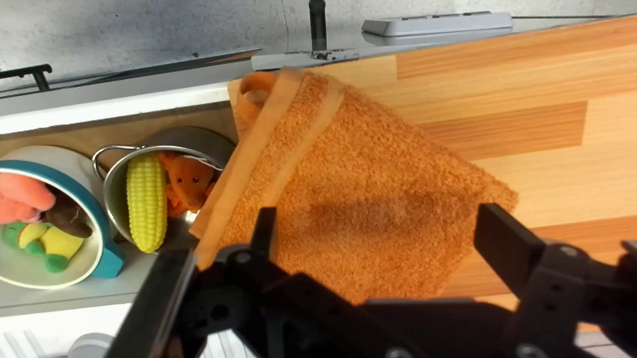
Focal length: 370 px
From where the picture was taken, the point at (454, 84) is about 22.6 centimeters away.
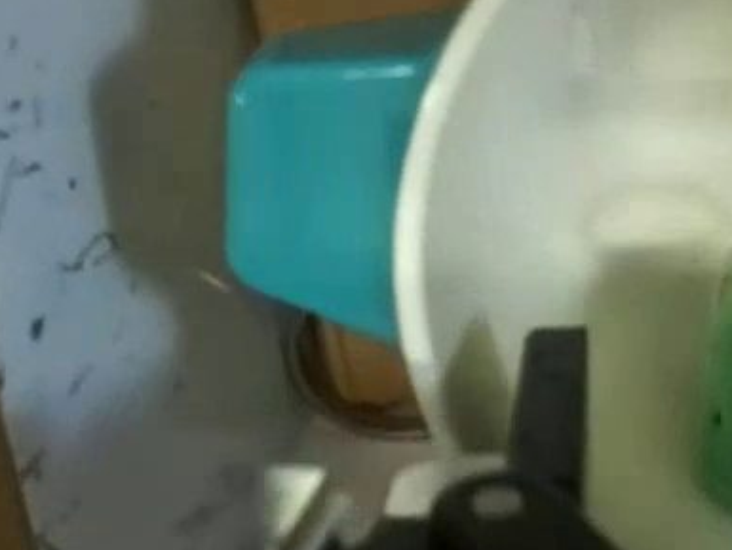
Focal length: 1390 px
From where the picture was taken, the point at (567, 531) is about 11.1 centimeters away.
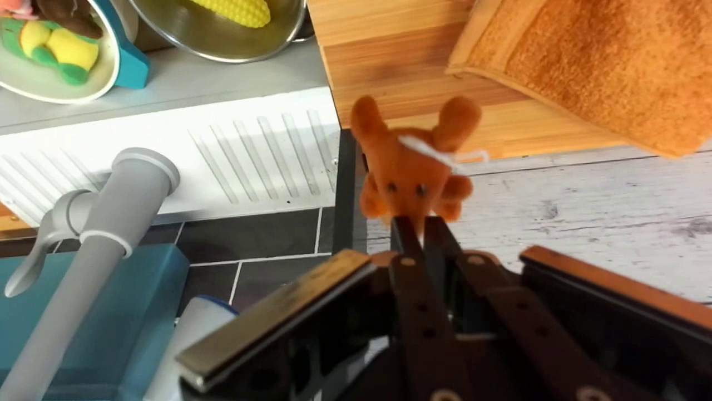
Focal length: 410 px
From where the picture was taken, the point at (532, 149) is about 29.0 centimeters away.
